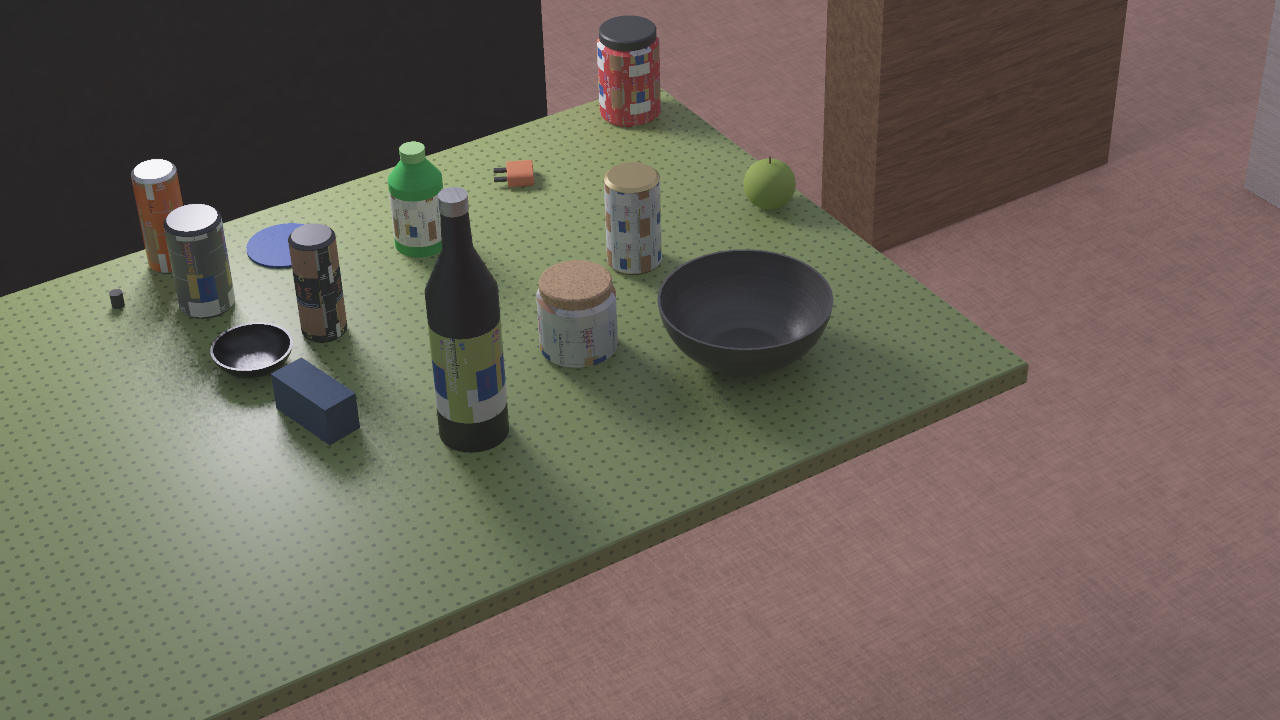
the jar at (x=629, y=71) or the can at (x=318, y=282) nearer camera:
The can
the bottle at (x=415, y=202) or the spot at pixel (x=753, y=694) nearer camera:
The bottle at (x=415, y=202)
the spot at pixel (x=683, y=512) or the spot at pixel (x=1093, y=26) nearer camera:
The spot at pixel (x=683, y=512)
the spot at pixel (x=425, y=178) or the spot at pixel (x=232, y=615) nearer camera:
The spot at pixel (x=232, y=615)
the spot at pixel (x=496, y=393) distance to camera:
2.2 meters
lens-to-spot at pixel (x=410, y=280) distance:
2.5 meters
